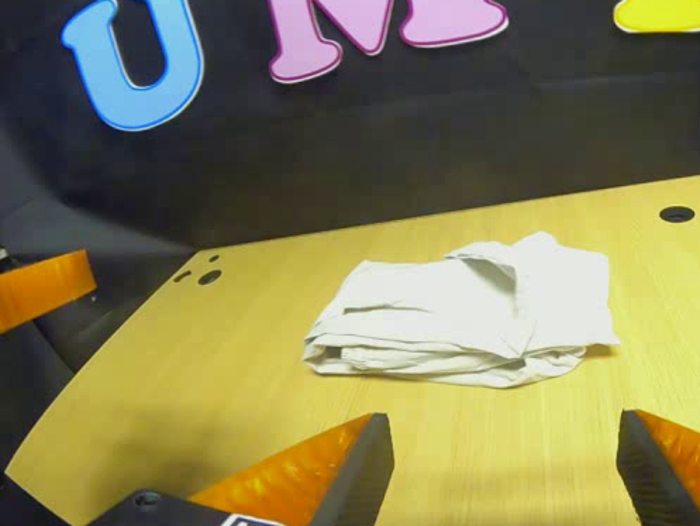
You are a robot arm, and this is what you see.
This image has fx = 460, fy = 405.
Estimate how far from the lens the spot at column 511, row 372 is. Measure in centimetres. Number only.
40.4

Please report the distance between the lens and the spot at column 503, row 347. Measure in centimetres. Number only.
41.6

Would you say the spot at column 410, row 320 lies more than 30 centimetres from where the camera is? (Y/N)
Y

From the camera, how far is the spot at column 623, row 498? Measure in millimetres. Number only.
247

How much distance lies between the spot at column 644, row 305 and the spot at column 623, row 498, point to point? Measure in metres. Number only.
0.260

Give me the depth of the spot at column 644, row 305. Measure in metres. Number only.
0.413

